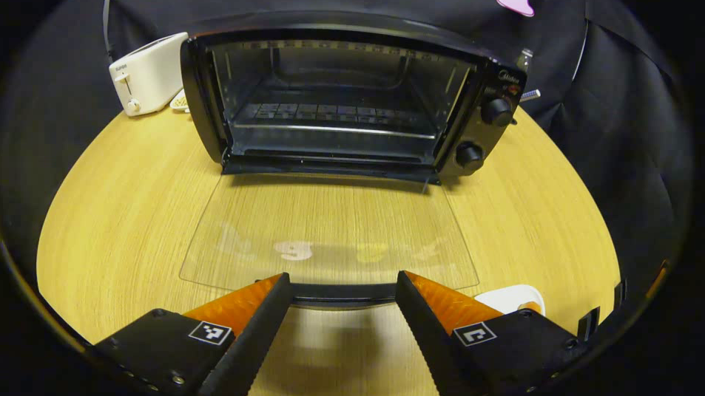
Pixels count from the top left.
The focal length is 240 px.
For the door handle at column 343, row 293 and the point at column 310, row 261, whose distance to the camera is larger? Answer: the point at column 310, row 261
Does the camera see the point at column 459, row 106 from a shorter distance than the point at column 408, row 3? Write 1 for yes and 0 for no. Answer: 1
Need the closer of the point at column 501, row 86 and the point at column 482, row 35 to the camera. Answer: the point at column 501, row 86
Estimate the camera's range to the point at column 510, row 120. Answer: 199 mm
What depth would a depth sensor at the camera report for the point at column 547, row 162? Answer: 381 mm
